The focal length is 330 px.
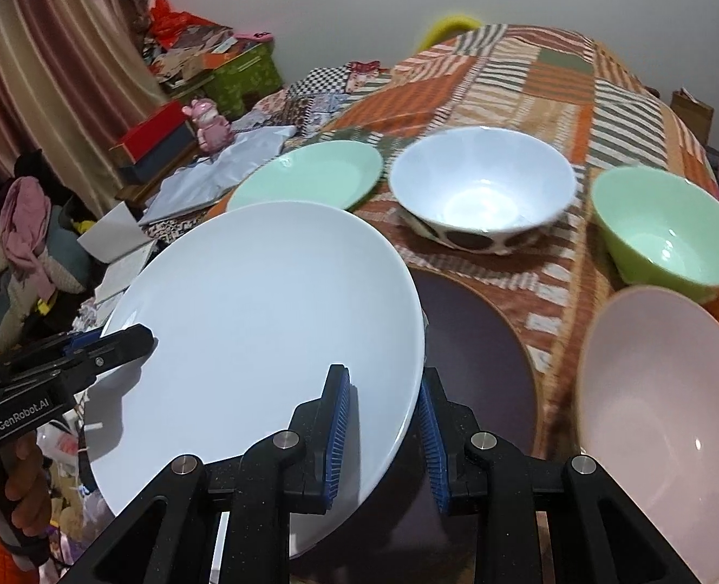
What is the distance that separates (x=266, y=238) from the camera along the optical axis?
0.174m

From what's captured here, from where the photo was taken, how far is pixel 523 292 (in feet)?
0.640

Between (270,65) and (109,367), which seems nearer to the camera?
(109,367)

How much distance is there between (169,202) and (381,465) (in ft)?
2.910

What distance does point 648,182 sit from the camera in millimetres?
199

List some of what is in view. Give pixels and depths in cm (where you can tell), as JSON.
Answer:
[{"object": "large white plate", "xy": [257, 327], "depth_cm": 15.8}, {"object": "green plate", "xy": [311, 176], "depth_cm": 38.4}, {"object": "white bowl", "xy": [482, 181], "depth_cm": 27.7}, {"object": "dark plate", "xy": [474, 349], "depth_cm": 16.7}, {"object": "green bowl", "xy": [668, 230]}, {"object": "pink bowl", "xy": [668, 414]}]

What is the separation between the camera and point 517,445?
13.1 centimetres

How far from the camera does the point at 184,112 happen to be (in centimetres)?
91.2

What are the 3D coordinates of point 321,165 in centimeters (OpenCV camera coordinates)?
(-4.8, -15.7, 39.4)

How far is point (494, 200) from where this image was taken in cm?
26.5

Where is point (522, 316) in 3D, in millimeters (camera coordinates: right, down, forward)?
(97, 14, 184)

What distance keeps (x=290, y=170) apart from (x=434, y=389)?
0.371m

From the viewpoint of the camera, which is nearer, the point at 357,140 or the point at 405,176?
the point at 405,176

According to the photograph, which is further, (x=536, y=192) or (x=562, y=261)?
(x=536, y=192)

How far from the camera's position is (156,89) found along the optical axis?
1.268 m

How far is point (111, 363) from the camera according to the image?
143mm

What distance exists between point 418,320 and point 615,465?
13.4 centimetres

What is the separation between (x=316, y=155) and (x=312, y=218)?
27.9 cm
